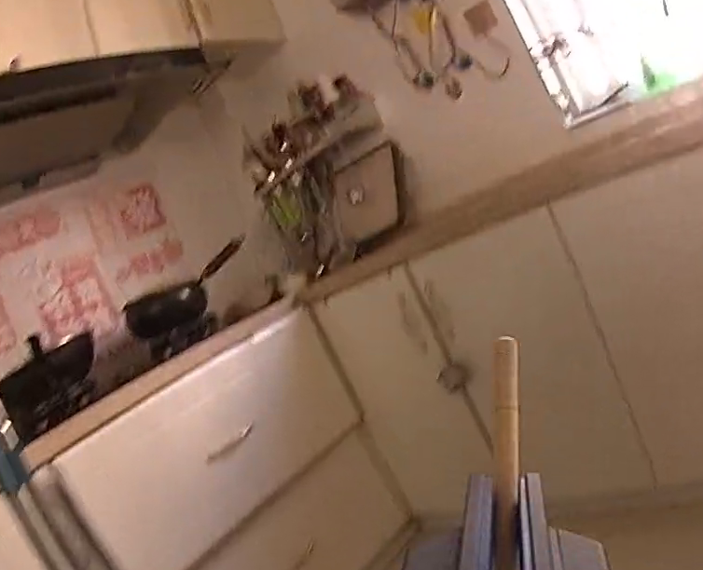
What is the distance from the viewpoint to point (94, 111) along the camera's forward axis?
1.483 m

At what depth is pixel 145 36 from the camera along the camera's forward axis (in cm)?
157.4

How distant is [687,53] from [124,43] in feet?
5.169

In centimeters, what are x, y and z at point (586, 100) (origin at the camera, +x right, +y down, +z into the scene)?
(63.3, -54.2, 146.9)

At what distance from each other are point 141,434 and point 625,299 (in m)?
0.991

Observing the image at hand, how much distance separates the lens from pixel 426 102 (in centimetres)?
172.4

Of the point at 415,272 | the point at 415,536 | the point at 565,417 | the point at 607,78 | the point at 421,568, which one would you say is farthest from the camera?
the point at 415,536

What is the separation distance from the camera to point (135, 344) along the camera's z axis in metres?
1.725

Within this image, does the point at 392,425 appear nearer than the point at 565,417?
No

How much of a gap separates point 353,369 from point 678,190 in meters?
0.917

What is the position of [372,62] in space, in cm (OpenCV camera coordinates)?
(3.6, -72.4, 178.4)

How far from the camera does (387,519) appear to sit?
1.512 meters

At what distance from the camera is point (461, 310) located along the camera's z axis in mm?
1230

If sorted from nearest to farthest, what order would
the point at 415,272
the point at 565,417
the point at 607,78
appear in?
1. the point at 565,417
2. the point at 415,272
3. the point at 607,78

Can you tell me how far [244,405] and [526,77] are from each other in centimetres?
115.2

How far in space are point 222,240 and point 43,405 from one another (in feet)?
3.360

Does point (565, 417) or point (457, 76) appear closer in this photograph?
point (565, 417)

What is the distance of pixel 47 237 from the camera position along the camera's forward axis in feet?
5.374

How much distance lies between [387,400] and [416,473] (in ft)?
0.754

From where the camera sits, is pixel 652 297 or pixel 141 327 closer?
pixel 652 297

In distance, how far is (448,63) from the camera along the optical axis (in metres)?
1.635

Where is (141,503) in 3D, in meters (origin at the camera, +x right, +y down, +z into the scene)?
(-0.444, 0.410, 1.041)

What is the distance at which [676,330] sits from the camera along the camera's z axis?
36.82 inches
